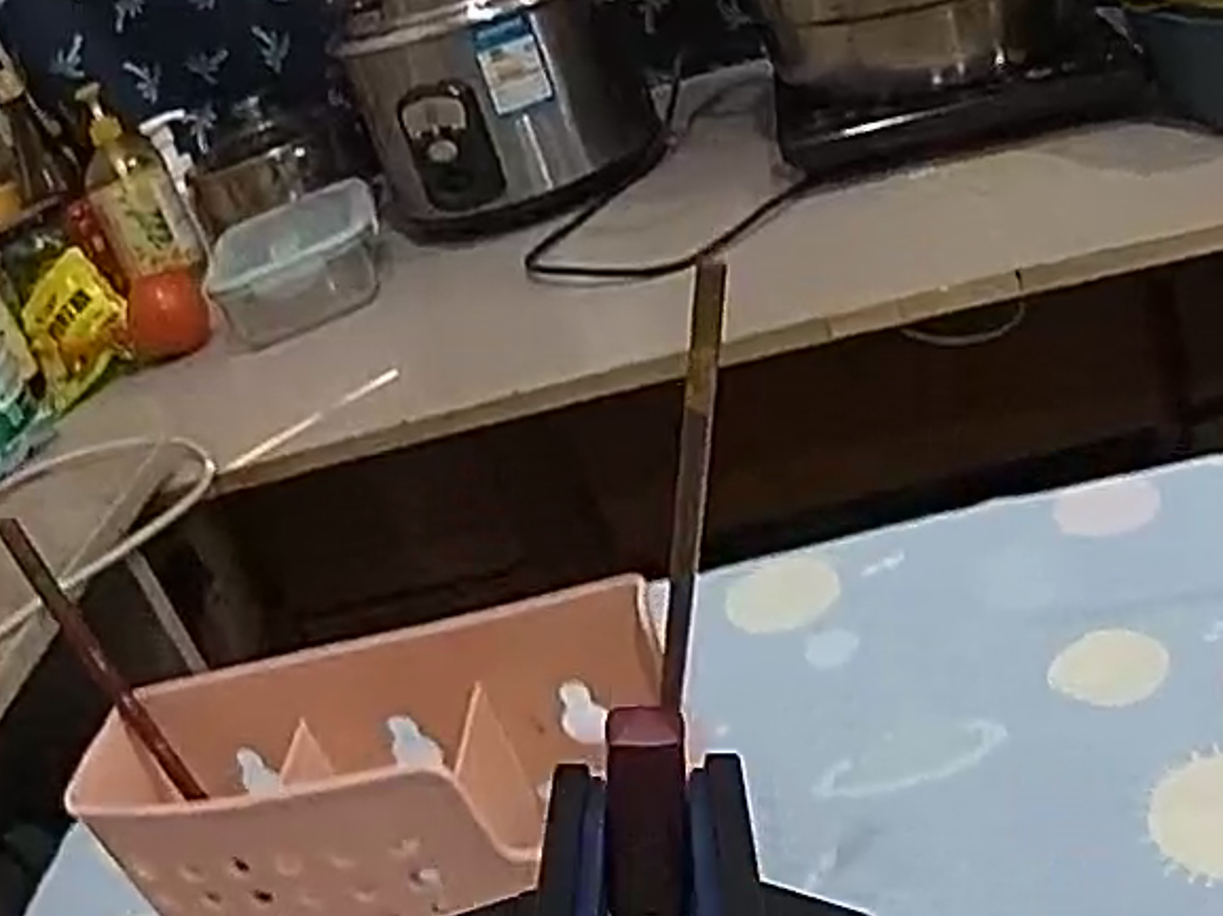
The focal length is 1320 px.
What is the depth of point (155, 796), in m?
0.414
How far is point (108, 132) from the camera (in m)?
1.182
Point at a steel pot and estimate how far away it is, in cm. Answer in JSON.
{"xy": [485, 41], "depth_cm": 100.1}
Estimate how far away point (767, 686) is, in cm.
54.9
